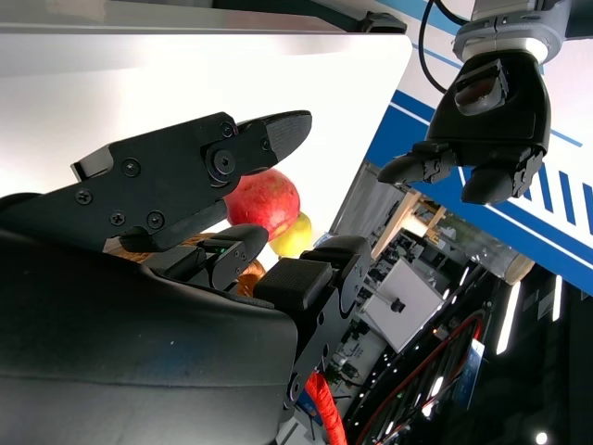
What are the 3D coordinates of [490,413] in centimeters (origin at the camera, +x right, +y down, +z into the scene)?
(213.5, 210.5, 402.8)

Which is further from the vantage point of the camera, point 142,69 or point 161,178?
point 142,69

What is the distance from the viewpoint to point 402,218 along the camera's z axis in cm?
154.5

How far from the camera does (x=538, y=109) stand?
26.6cm

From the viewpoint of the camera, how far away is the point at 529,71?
10.81 inches

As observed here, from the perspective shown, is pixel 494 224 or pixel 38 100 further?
pixel 494 224

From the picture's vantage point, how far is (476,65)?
0.29 metres

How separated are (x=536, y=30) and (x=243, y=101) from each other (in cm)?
22.6

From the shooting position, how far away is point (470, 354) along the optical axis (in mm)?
4474

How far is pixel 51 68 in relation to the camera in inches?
6.26

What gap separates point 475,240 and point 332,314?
1734 millimetres

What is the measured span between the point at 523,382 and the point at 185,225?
4.88 meters

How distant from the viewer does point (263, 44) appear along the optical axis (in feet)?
0.88

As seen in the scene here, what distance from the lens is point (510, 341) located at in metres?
4.46

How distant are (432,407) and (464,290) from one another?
180.5 cm

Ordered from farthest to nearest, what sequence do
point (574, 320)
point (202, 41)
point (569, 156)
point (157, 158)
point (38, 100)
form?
point (574, 320)
point (569, 156)
point (202, 41)
point (38, 100)
point (157, 158)

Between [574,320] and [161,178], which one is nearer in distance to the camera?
[161,178]

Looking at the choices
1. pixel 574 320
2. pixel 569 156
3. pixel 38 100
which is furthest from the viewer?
pixel 574 320

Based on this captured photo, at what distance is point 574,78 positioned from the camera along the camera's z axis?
860 mm

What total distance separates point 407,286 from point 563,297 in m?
3.53

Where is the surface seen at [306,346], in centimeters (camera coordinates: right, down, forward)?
(0.2, 3.2, 9.6)

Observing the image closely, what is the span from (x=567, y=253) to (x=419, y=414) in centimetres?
420.4

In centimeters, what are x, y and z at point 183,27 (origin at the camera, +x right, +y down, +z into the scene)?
(-6.7, -11.6, 21.2)
